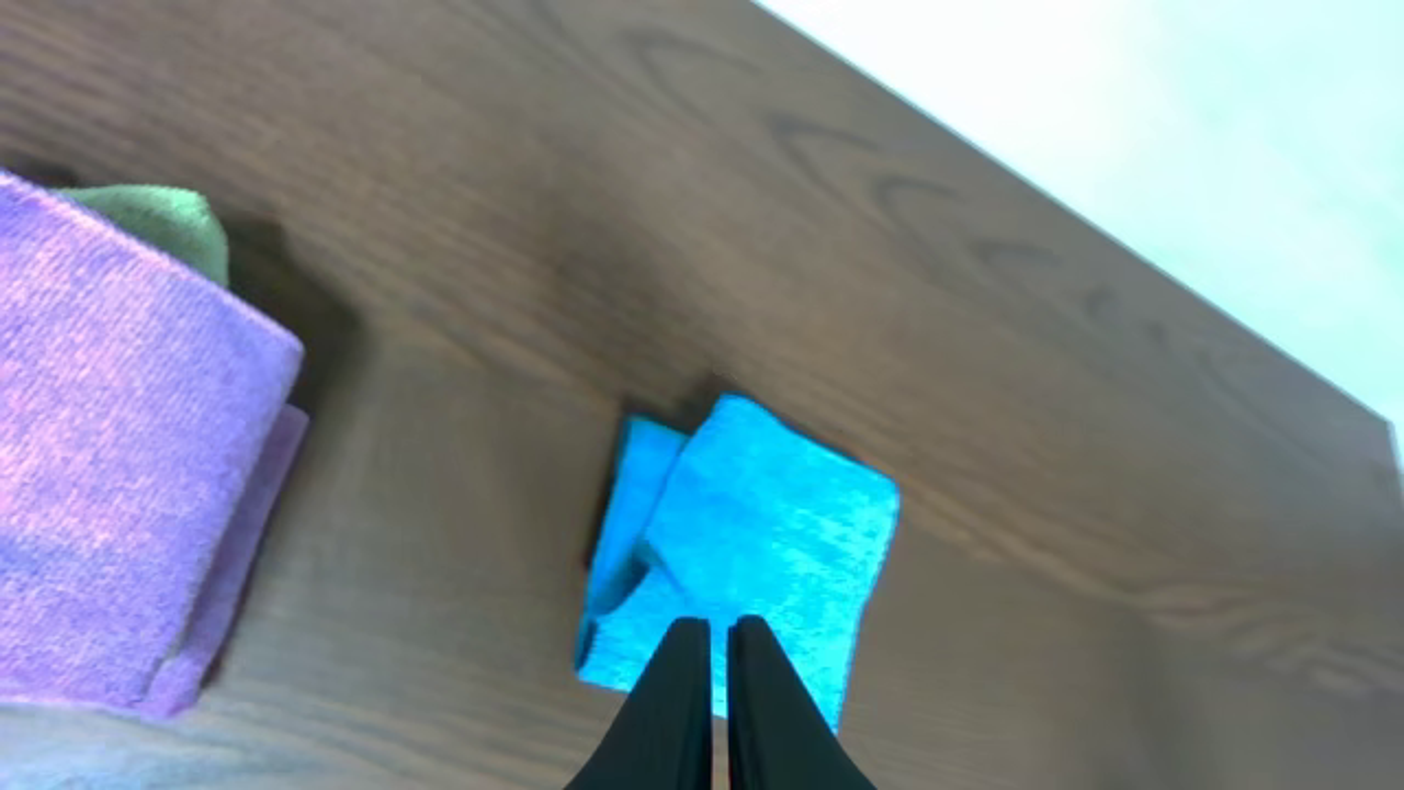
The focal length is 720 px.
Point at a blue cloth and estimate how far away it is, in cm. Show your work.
Pixel: (749, 516)
Endpoints: (604, 525), (868, 589)
Size in the image = √((868 − 604)² + (589 − 525)²) = 272 px
True size ≈ 13.8 cm
Depth = focal length × true size / size in the image = 720 × 13.8 / 272 = 36.5 cm
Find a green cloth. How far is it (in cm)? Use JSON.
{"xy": [163, 216], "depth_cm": 24.4}
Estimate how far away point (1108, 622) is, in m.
0.513
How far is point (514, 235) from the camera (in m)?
0.380
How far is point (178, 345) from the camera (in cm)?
20.6
